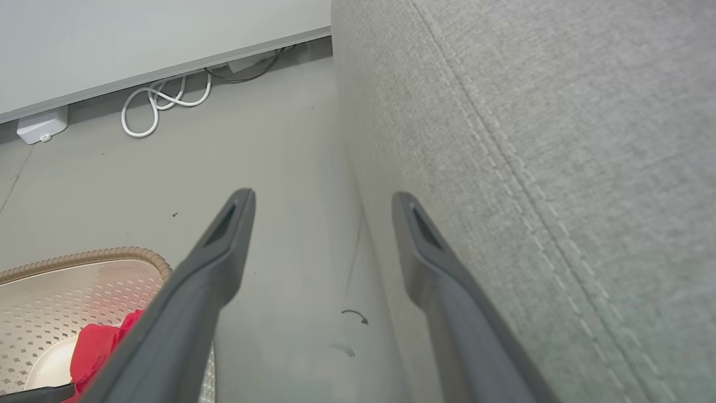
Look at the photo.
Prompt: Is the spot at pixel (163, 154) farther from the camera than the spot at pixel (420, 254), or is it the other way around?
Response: The spot at pixel (163, 154).

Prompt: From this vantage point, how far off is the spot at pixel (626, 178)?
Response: 108mm.

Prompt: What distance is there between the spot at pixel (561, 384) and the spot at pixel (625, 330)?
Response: 23mm.

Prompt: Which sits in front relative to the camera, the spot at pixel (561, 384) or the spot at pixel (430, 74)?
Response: The spot at pixel (561, 384).

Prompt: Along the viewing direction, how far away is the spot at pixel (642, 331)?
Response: 93mm.

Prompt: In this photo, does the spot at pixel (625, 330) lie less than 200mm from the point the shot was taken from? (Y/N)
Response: Y.

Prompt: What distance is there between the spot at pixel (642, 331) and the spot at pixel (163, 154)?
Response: 684mm.

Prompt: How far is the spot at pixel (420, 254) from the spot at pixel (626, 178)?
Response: 73mm.

